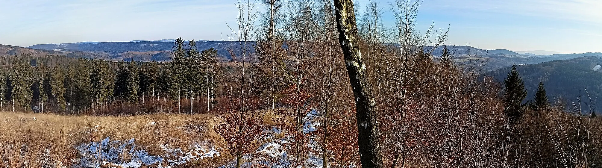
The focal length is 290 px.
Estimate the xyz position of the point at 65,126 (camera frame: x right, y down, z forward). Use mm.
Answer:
(-6615, 1192, 8212)

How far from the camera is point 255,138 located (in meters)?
6.27

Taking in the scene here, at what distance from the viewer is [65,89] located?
2095 inches

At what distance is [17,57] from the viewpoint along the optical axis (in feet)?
233

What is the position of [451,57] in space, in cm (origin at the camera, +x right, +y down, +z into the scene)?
(525, -91, 1012)

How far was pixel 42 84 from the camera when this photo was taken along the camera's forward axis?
2109 inches

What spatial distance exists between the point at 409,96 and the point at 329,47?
261 centimetres

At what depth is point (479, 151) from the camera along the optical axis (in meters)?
6.20

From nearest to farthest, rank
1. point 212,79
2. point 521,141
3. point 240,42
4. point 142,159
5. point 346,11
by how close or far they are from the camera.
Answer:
point 346,11 < point 240,42 < point 142,159 < point 521,141 < point 212,79

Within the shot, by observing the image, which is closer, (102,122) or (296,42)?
(296,42)

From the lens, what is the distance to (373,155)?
313cm

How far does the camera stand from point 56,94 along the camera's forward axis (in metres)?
52.4

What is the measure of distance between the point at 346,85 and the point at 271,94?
6.58 ft

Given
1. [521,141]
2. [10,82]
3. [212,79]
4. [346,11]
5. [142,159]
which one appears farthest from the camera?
[10,82]

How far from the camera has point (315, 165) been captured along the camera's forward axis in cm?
731

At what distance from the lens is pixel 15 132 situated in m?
6.60

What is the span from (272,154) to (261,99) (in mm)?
2426

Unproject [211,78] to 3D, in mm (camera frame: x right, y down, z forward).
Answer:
(-11990, -807, 39153)

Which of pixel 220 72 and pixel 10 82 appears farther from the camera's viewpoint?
pixel 10 82

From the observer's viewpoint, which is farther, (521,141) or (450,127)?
(521,141)

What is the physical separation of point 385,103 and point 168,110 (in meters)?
35.7

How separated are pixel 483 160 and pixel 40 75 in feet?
260

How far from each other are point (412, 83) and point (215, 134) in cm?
698
